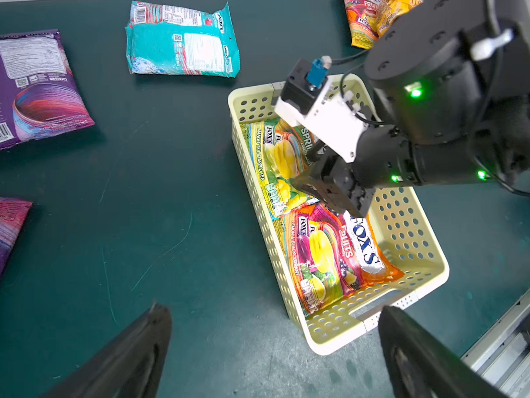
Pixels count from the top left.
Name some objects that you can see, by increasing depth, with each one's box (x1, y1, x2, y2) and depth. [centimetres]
1. teal snack package: [126, 1, 240, 77]; 34.1 cm
2. colorful candy bag: [345, 0, 380, 49]; 45.3 cm

